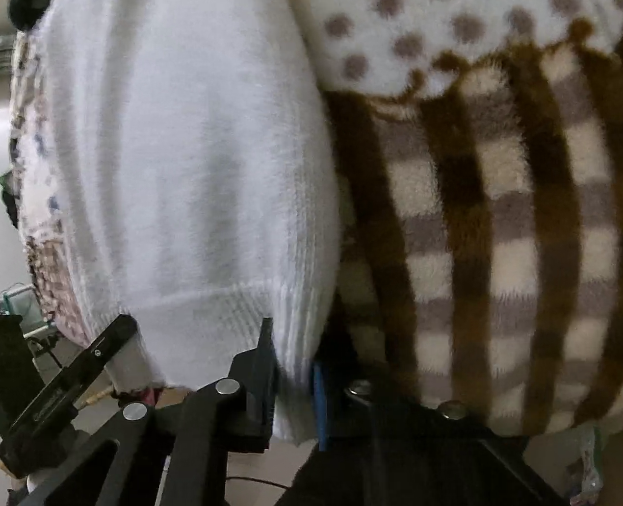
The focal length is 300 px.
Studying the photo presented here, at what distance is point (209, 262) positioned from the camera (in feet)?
0.431

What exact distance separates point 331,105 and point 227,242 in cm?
6.9

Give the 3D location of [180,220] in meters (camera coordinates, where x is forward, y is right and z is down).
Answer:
(0.132, -0.061, -0.015)

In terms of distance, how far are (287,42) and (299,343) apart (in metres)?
0.100

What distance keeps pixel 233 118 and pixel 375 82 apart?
2.04 inches

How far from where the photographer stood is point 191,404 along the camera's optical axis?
6.9 centimetres

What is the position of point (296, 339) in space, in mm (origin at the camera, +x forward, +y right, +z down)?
(95, -5, 28)

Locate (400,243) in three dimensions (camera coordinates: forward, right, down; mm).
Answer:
(100, 30, -3)

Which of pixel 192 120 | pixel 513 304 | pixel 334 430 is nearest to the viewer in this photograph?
pixel 334 430

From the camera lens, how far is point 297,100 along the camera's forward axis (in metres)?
0.085

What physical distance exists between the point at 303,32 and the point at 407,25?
37 mm

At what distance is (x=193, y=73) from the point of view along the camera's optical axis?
0.341 ft

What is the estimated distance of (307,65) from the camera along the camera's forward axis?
0.087m

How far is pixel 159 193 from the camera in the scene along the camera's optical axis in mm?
135

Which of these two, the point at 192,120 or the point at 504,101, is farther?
the point at 192,120

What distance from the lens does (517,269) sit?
0.268ft

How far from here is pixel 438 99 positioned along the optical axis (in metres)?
0.077

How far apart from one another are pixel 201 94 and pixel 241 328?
0.106 metres

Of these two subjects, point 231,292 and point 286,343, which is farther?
point 231,292

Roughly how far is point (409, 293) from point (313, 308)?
36 mm

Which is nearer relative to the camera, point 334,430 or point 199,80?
point 334,430

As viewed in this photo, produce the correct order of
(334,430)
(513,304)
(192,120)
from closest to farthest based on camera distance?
(334,430) → (513,304) → (192,120)

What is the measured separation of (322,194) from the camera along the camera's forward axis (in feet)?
0.296
